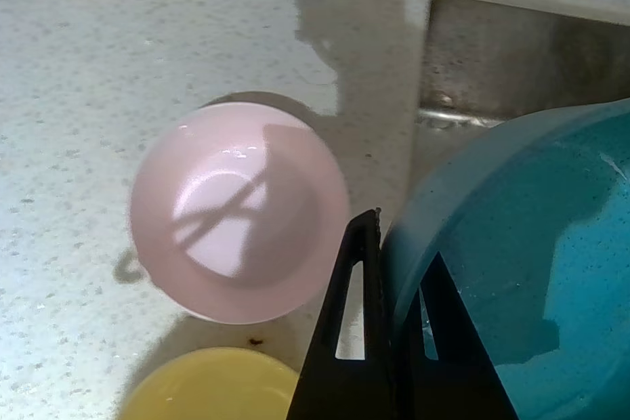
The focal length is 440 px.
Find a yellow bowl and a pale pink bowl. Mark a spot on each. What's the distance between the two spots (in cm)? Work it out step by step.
Yellow bowl: pixel (204, 412), depth: about 27.8 cm
Pale pink bowl: pixel (240, 206), depth: about 27.1 cm
Difference across the image: about 13.2 cm
Depth difference = 27.8 - 27.1 = 0.7 cm
Distance = sqrt(difference across the image^2 + depth difference^2) = sqrt(13.2^2 + 0.7^2) = 13.2 cm
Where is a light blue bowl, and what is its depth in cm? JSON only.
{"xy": [592, 218], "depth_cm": 14.7}
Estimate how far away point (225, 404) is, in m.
0.280
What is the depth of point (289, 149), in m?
0.265
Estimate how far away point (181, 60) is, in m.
0.269
